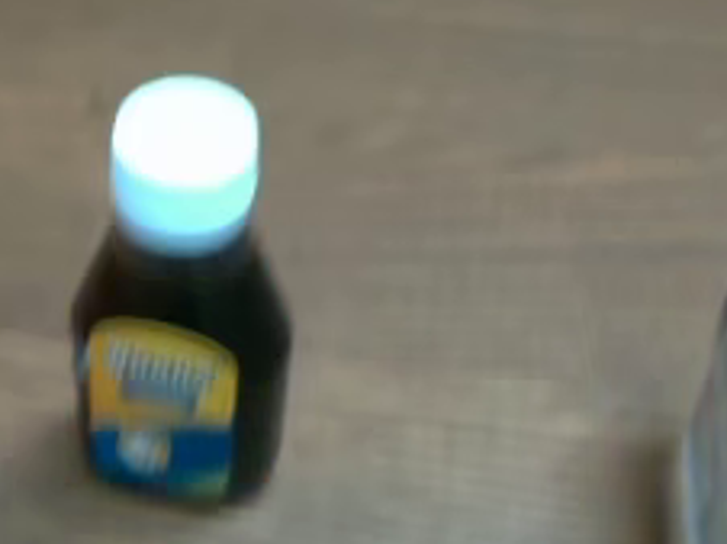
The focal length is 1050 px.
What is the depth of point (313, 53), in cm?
44.4
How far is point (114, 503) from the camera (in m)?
0.267
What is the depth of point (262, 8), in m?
0.468
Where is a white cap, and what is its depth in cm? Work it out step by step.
Location: (184, 140)
Edges: (184, 75), (184, 252)
Span in pixels = 252 - 75 = 177 px
Real span ~ 3.8 cm
Depth = focal length * real span / span in pixels = 1050 * 3.8 / 177 = 22.5 cm
